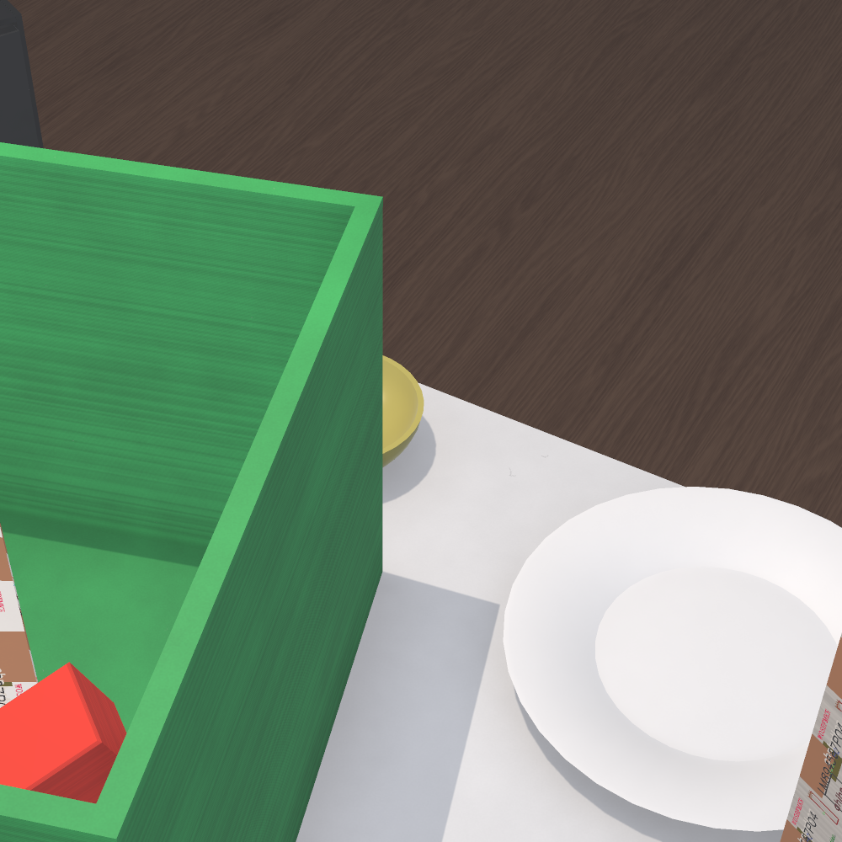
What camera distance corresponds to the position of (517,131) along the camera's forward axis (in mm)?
2793

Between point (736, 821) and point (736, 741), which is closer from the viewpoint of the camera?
point (736, 821)

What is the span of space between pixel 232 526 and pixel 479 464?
13.75 inches

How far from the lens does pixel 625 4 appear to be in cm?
312.4

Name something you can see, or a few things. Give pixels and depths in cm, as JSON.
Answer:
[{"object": "plate", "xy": [681, 648], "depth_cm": 75.7}]

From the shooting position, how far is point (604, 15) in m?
3.09

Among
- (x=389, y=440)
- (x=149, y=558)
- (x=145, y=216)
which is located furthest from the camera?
(x=389, y=440)

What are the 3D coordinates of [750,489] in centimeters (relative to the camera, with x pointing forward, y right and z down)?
(216.8, 43.7, 9.1)

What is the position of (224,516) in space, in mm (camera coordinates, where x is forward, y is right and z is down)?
(516, -62, 30)

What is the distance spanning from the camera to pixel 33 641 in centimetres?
75.6

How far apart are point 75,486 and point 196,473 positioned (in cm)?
6.7

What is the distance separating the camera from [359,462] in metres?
0.69

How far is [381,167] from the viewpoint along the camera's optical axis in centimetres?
270.8

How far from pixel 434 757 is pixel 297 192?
0.830 ft

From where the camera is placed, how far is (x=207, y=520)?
784 millimetres

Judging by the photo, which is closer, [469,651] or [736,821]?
[736,821]

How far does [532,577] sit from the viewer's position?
774mm

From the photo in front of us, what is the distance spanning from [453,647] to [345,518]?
116mm
